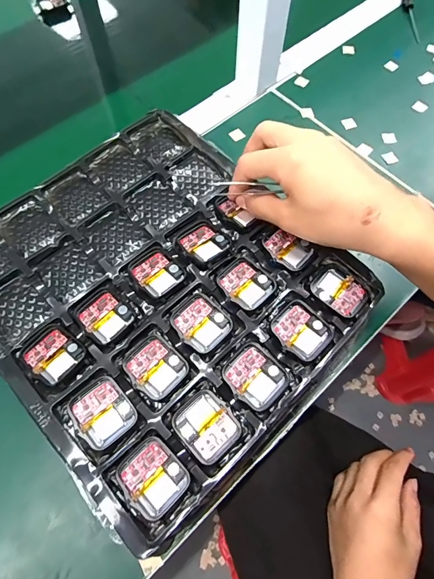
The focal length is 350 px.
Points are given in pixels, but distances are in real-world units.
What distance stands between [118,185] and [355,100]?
33.6 cm

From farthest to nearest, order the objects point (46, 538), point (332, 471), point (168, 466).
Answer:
point (332, 471), point (46, 538), point (168, 466)

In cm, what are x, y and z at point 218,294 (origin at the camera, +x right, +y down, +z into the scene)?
(0.1, 0.4, 28.8)

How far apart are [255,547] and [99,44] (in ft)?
2.915

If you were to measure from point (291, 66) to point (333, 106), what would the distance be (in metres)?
0.279

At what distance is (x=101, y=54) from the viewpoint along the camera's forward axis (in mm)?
738

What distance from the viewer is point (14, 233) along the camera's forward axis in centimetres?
31.5

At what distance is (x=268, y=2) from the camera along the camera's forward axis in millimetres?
368

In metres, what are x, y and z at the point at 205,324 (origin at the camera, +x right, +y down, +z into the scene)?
(-0.009, 0.027, 0.279)

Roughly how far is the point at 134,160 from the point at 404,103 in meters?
0.371

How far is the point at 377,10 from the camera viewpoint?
1.889 feet

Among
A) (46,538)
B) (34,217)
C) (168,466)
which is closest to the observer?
(168,466)

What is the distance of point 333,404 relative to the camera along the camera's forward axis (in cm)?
99.9

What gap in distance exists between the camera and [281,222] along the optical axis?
0.284 meters

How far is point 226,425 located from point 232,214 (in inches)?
7.10

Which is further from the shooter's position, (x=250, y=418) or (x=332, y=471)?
(x=332, y=471)

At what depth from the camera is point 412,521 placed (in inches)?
13.64

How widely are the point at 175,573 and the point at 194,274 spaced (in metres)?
0.858

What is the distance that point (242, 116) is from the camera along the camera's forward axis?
0.454m

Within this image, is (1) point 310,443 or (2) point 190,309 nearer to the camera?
(2) point 190,309

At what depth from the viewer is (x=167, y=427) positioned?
0.245 m

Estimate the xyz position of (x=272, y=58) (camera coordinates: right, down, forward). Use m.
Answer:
(0.067, -0.278, 0.428)

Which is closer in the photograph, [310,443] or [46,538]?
[46,538]
